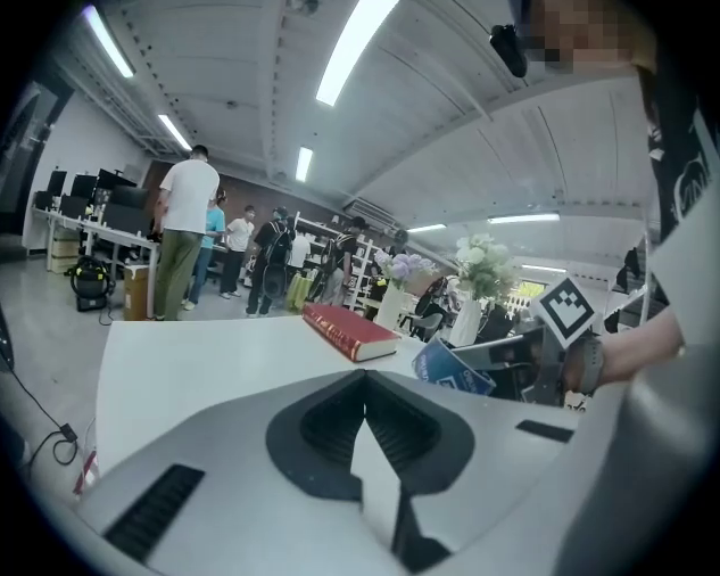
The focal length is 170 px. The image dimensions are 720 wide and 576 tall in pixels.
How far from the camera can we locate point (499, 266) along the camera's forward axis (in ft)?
1.246

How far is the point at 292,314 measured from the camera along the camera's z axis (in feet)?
8.956

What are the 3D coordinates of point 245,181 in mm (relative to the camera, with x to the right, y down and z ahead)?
(-2830, -2621, 3372)

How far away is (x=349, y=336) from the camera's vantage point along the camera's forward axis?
14.87 inches

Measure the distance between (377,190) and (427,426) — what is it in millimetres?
4078

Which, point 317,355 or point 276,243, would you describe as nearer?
point 317,355

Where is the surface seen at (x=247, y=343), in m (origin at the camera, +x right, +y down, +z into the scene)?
(-0.223, 0.109, 0.297)

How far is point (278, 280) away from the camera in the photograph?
221.3cm

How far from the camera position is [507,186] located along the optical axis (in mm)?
1867

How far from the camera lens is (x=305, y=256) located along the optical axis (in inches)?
143.78

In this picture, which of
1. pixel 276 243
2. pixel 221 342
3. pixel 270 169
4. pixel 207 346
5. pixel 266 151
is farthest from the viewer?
pixel 270 169

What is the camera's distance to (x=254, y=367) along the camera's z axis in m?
0.238

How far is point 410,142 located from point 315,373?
9.112 ft

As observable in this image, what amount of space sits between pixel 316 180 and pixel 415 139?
8.514 feet

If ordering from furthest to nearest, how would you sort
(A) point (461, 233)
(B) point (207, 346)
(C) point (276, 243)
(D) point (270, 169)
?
(A) point (461, 233) > (D) point (270, 169) > (C) point (276, 243) > (B) point (207, 346)

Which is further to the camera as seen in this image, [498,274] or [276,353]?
[498,274]

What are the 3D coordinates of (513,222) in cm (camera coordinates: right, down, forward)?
(305.4, -131.1, 260.7)

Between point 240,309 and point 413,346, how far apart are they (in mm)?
2576

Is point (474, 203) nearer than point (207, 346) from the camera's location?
No

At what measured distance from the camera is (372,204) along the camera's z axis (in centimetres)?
411.3

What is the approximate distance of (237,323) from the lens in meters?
0.356

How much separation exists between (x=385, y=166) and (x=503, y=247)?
9.626 ft

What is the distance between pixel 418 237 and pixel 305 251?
3015mm
